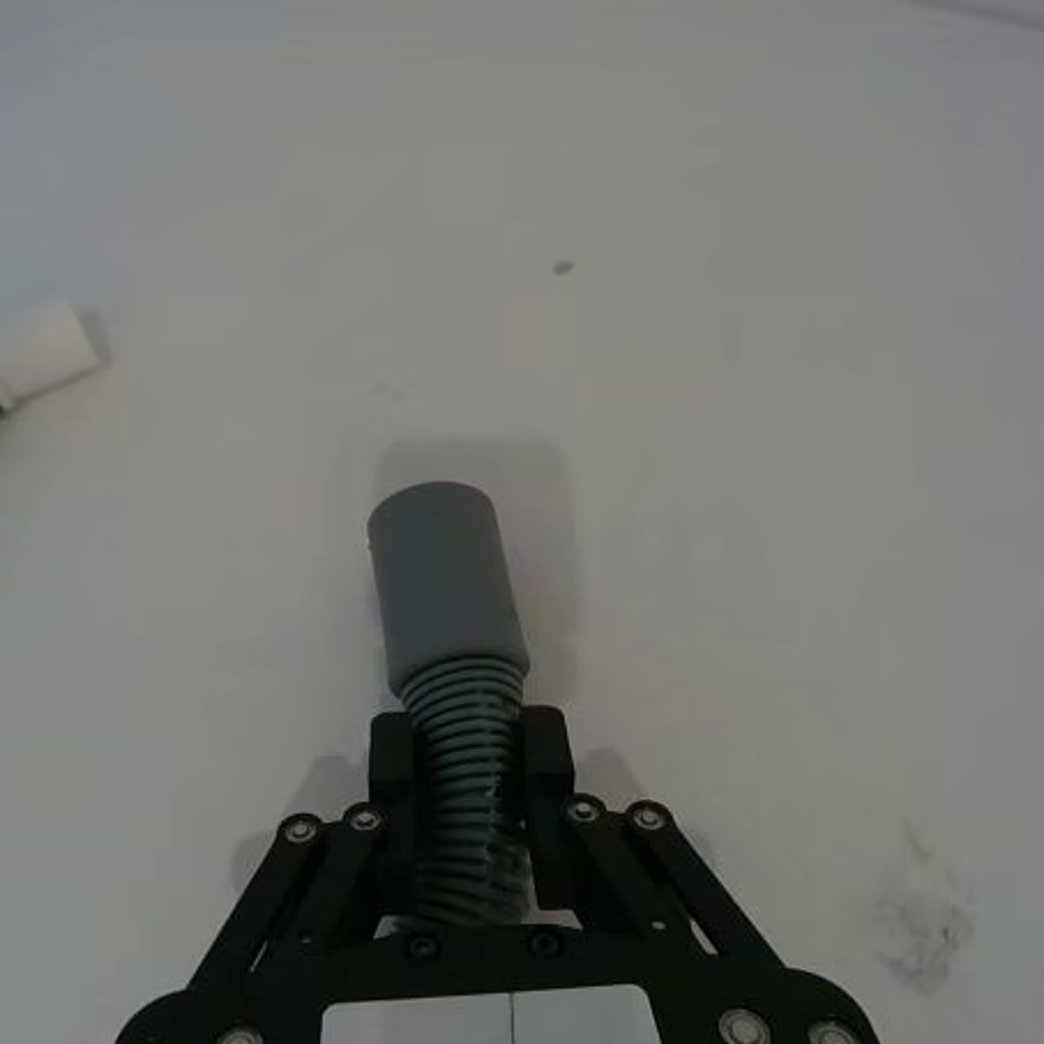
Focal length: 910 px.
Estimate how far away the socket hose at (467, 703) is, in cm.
17.1
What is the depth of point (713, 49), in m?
0.271
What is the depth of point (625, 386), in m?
0.228
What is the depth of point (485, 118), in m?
0.268
